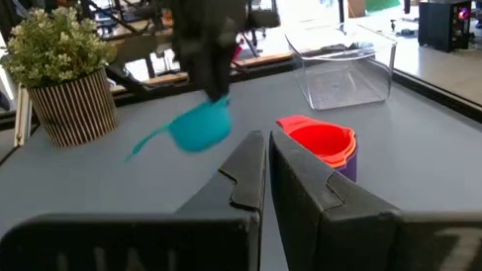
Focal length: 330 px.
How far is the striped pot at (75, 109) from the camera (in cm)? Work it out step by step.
Real span ≈ 11.6 cm
Edges: (67, 82), (83, 143)
Span in pixels = √((83 − 67)² + (143 − 82)²) = 63 px
Distance = focal length × real span / span in pixels = 330 × 11.6 / 63 = 60.8 cm
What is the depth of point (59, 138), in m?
0.587
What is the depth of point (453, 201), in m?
0.321
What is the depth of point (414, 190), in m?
0.341
